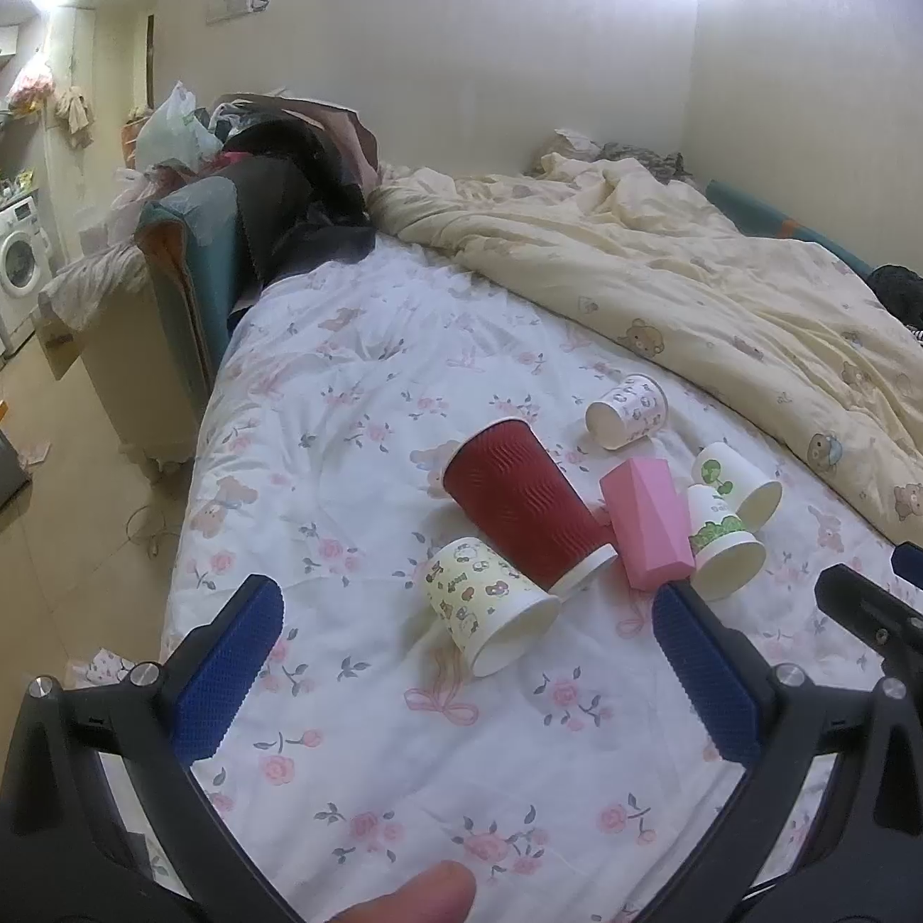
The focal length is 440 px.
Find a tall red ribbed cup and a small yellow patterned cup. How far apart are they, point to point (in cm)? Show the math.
Tall red ribbed cup: at (508, 485), depth: about 31.1 cm
Small yellow patterned cup: at (493, 610), depth: about 23.5 cm
Offset across the image: about 6.7 cm
Depth offset = 31.1 - 23.5 = 7.6 cm
Distance = sqrt(offset across the image^2 + depth offset^2) = sqrt(6.7^2 + 7.6^2) = 10.1 cm
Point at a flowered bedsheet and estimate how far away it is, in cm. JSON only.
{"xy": [571, 774], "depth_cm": 21.7}
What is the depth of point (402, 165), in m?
1.264
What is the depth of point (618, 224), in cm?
96.7
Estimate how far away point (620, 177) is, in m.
1.033
